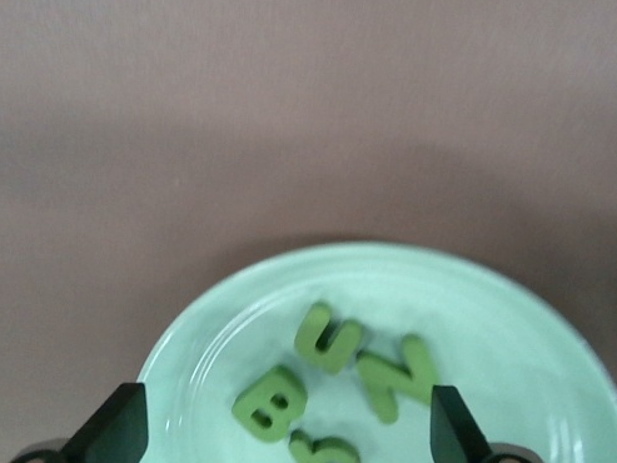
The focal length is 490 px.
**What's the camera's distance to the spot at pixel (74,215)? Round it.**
around 21 centimetres

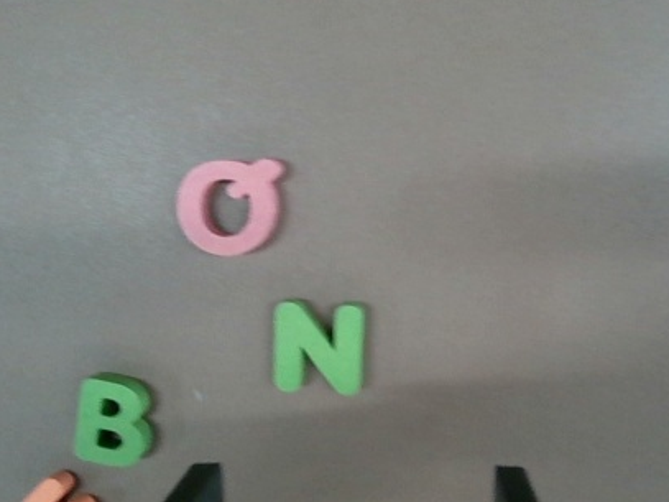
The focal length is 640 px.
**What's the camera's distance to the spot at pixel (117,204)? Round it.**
around 23 centimetres

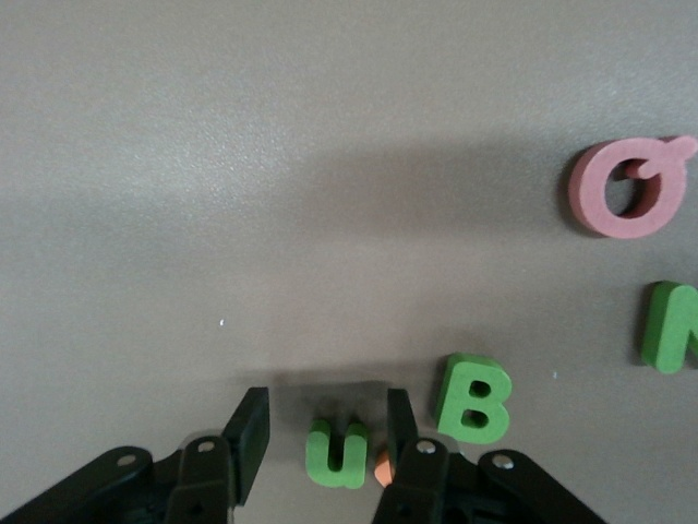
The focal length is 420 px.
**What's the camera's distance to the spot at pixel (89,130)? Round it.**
around 15 centimetres

